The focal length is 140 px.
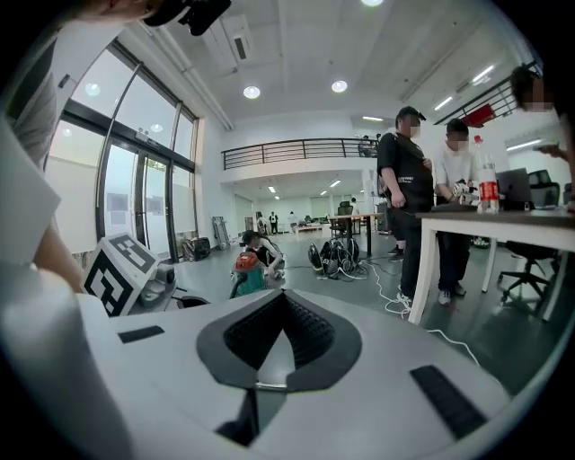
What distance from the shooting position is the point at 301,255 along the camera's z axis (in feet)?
9.16

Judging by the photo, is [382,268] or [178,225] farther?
[178,225]

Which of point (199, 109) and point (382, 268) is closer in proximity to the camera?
point (382, 268)

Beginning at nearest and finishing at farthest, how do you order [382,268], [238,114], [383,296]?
[383,296] < [382,268] < [238,114]

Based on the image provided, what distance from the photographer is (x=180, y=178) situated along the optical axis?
10.247 ft

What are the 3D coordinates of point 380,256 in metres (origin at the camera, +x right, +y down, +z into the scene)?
(1.678, 0.557, 2.033)

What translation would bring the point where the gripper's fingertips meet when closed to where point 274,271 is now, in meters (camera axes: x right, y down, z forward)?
(-0.120, 0.596, 1.691)

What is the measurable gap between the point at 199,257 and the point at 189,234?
0.86m

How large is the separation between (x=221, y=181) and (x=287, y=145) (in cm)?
287.3

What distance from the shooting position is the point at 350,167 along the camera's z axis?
4510 millimetres

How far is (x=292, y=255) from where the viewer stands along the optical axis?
2899 millimetres

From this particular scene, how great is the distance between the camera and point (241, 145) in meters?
4.78

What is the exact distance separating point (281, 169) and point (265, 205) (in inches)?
114.54

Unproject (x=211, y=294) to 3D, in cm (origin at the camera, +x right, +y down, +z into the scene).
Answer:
(-87.1, 84.5, 142.5)

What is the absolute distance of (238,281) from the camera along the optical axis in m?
1.19

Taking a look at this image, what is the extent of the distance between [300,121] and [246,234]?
533.2cm

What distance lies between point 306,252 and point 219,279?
1874 mm

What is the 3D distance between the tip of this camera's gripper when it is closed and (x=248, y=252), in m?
1.43

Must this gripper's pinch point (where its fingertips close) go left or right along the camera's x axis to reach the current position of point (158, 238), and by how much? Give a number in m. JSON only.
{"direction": "left", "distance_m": 2.758}

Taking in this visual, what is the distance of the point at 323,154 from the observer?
4.70 metres

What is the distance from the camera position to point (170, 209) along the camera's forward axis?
2.70 m

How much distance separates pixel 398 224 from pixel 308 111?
5.94 meters

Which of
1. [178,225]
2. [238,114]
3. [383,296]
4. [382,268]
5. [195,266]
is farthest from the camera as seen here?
[238,114]

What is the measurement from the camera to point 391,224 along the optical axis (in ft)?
11.78

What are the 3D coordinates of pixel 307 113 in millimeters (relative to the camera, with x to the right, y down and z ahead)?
(997, -4599, 4670)

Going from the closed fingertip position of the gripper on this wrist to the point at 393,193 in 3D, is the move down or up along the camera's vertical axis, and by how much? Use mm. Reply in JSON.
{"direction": "up", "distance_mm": 282}

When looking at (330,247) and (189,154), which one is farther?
(189,154)
